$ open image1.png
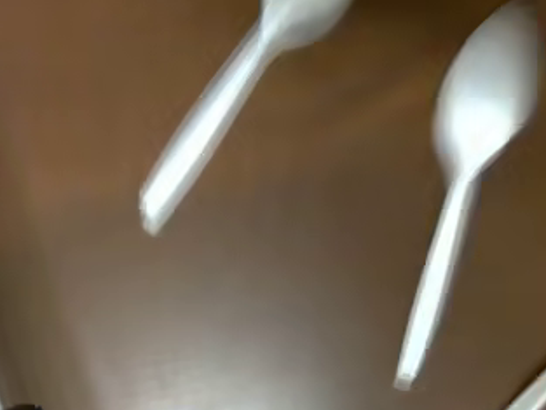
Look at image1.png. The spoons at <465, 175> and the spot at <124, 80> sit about 15.9 centimeters from each other.
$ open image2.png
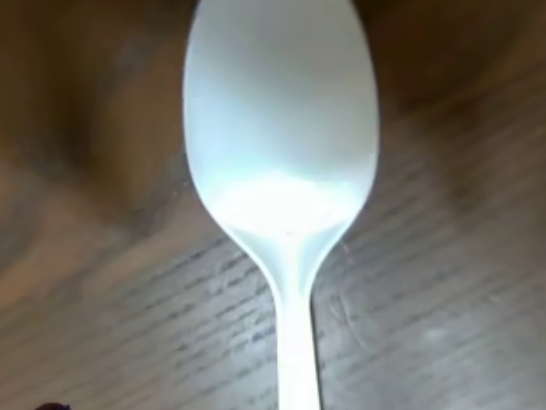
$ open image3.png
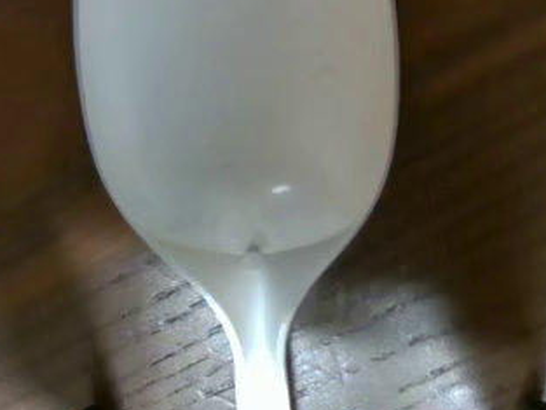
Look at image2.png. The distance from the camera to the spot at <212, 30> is 10.7 centimeters.
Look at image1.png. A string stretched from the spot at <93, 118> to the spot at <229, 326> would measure 11.4 centimeters.
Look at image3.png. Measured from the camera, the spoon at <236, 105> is 7.2 centimeters away.
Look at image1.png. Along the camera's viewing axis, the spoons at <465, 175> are 25.5 centimeters out.
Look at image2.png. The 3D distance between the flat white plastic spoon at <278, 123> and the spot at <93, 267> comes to 5.3 centimeters.
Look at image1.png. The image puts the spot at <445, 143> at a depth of 25.4 centimeters.
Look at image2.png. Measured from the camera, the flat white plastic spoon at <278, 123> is 11.0 centimeters away.
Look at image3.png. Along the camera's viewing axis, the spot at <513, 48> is 6.7 centimeters out.
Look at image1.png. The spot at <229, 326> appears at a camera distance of 26.6 centimeters.
